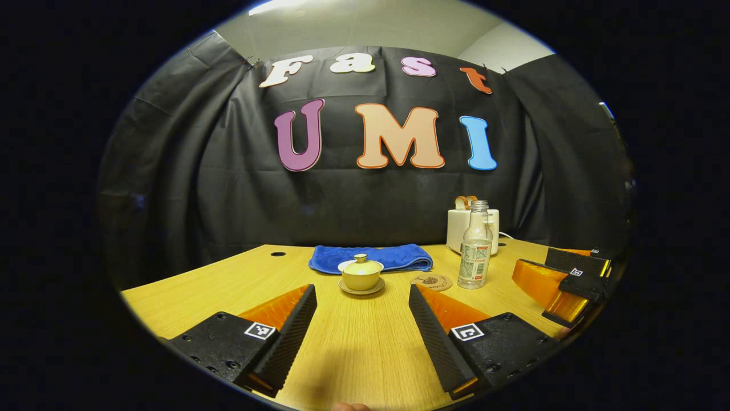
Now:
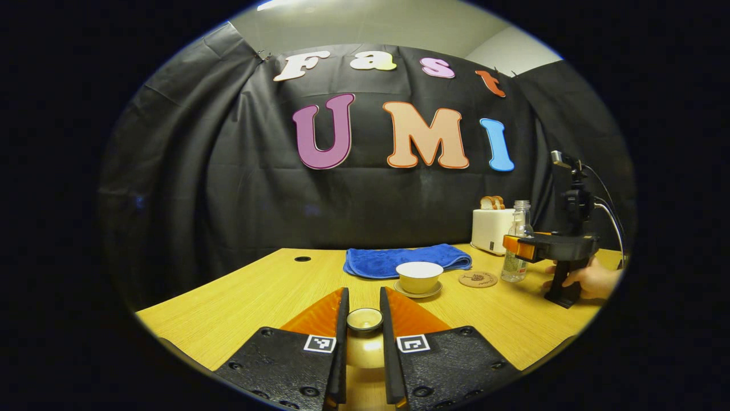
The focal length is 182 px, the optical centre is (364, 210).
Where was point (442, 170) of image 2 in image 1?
[416, 170]
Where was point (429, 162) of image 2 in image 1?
[400, 162]
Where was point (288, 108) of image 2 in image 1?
[271, 113]
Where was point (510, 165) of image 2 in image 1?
[491, 164]
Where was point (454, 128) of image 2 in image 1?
[429, 127]
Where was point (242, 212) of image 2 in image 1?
[228, 211]
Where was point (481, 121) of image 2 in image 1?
[461, 119]
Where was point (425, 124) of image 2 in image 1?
[398, 124]
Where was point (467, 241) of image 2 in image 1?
[443, 242]
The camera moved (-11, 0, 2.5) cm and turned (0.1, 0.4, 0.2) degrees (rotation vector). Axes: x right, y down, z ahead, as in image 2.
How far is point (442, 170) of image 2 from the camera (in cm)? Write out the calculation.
Match in image 1: (416, 170)
Lens distortion: too large to triangulate
Estimated depth ~ 64.4 cm
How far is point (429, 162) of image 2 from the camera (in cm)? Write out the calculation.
Match in image 1: (400, 162)
Lens distortion: too large to triangulate
Estimated depth ~ 63.7 cm
